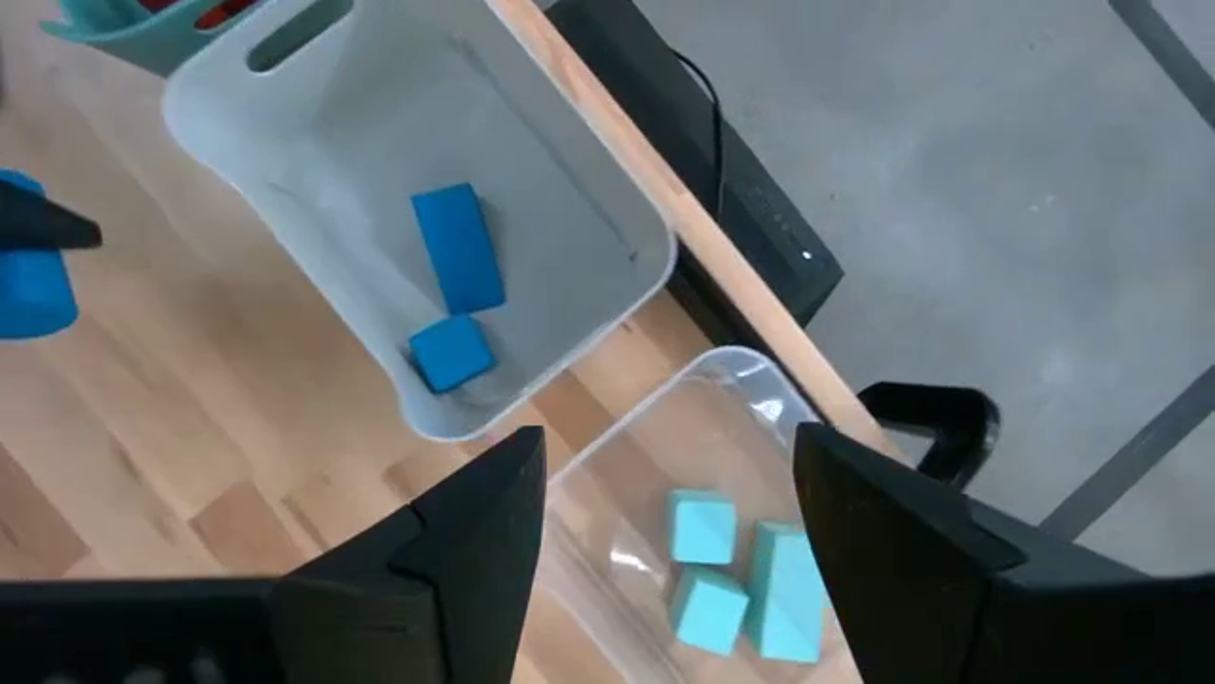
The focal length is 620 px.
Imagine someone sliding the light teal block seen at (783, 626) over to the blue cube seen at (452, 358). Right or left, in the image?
Left
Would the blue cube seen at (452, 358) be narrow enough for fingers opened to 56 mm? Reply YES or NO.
YES
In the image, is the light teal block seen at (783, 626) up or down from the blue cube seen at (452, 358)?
Down
